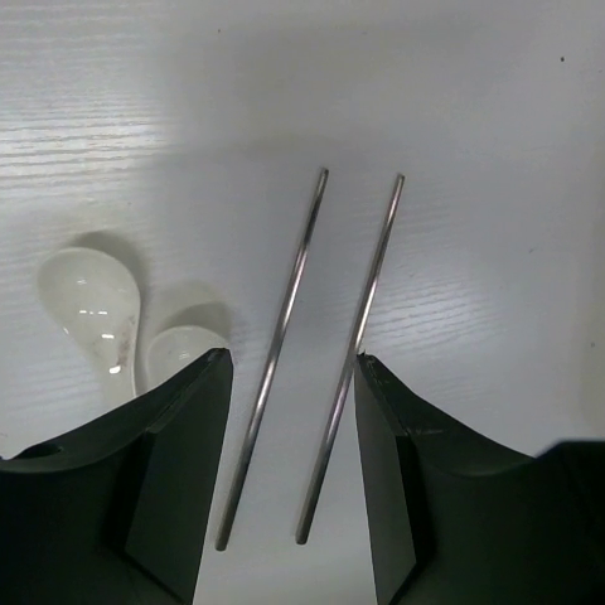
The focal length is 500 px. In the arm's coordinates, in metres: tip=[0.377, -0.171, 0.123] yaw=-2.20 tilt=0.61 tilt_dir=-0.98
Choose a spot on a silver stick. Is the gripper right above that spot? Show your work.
Silver stick: at (322, 465)
Going straight down, the gripper lands at: (247, 275)
Error right in the picture ≈ 0.042 m
Error up in the picture ≈ -0.122 m
Picture right, in the arm's axes = (cos(yaw), sin(yaw)) = (cos(-2.20), sin(-2.20)) = (-0.589, -0.808)
Picture up, in the arm's axes = (-sin(yaw), cos(yaw)) = (0.808, -0.589)
Move = error right × picture right + error up × picture up = 0.042 × (-0.589, -0.808) + (-0.122) × (0.808, -0.589) = (-0.123, 0.038) m
Target = tip + move = (0.377, -0.171) + (-0.123, 0.038) = (0.254, -0.133) m
Length of the move = √((-0.123)² + 0.038²) = 0.129 m
Lined up (within 0.02 m)? 0.129 ≥ 0.02, so no
